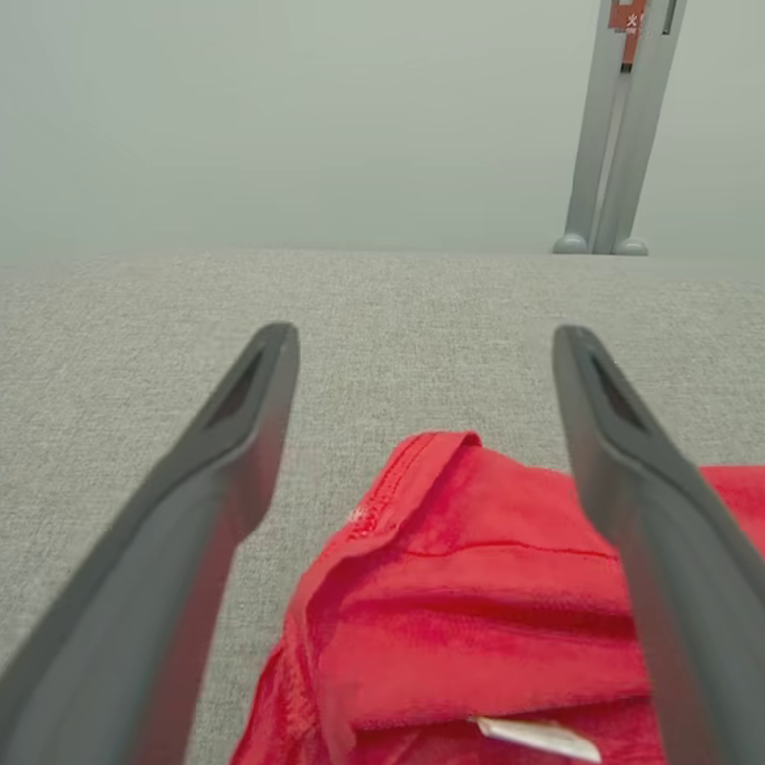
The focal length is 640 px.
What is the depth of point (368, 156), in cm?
70.8
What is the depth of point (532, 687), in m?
0.161
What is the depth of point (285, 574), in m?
0.223
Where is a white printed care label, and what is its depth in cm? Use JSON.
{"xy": [536, 735], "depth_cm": 15.2}
